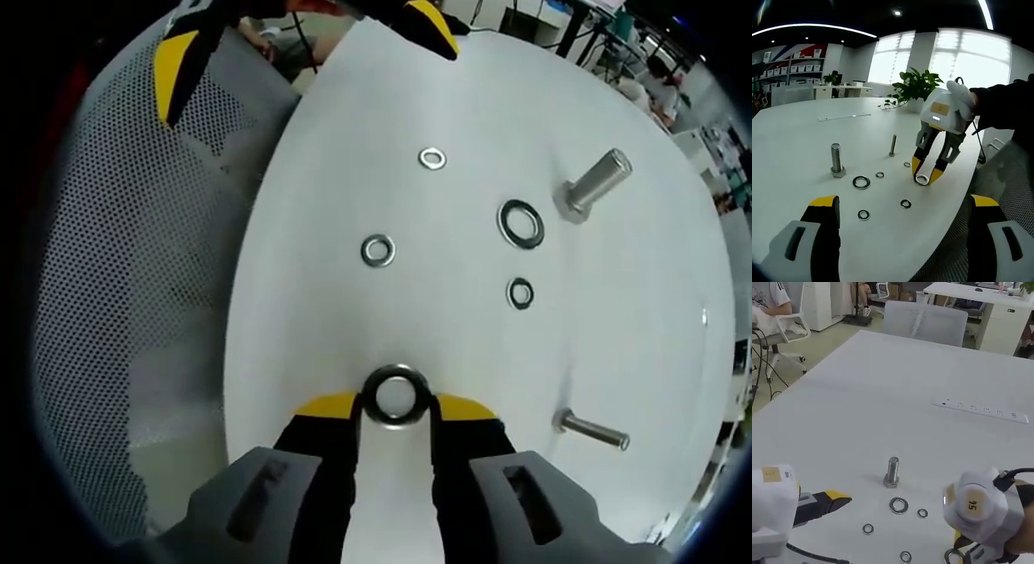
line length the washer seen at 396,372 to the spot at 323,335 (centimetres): 4.4
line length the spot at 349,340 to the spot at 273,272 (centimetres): 6.0
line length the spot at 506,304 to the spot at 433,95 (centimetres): 18.3
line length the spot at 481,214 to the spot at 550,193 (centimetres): 6.8
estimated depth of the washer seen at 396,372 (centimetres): 12.5
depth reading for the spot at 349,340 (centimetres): 13.1
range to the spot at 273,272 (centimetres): 13.9
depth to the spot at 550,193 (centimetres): 14.7
